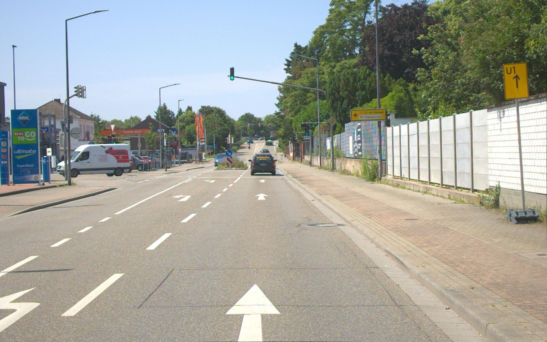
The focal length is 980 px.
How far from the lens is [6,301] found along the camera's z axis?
1011cm

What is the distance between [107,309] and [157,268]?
125 inches

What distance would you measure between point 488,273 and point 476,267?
1.90 feet

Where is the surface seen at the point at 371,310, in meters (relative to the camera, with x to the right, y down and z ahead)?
(0.96, 1.37, 9.40)

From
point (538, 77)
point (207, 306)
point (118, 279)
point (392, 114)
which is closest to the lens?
point (207, 306)

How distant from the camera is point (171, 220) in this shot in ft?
70.9

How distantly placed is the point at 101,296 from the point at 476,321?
398cm

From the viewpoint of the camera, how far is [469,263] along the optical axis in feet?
40.0

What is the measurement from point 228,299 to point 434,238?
634 cm

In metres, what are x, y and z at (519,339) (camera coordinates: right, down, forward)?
(1.89, 1.31, 7.47)

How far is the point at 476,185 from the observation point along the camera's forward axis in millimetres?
25133

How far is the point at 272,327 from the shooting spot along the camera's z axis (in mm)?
8435

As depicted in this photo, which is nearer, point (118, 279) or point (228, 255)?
point (118, 279)

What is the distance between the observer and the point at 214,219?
2156 cm

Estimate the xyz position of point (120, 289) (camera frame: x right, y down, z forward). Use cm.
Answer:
(-167, 134, 1075)

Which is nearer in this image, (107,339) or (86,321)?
(107,339)

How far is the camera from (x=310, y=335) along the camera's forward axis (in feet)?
26.4

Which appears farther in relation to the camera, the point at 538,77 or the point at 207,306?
the point at 538,77

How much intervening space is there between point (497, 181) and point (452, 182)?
626 cm

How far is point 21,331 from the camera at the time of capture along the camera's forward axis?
8.40m

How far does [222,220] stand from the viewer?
2127 centimetres

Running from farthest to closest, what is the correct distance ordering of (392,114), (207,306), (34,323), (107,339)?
(392,114) → (207,306) → (34,323) → (107,339)

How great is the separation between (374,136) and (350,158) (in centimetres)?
1244
